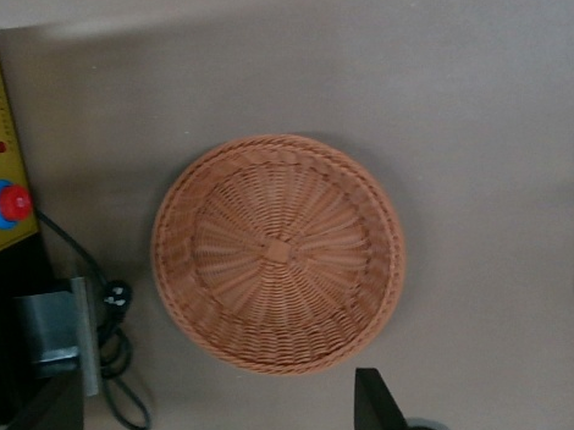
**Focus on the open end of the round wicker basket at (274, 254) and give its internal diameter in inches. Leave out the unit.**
11

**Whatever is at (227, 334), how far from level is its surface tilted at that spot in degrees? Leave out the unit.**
49

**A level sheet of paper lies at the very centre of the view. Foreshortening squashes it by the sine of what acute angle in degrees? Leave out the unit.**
74

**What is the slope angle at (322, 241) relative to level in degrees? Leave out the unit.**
0

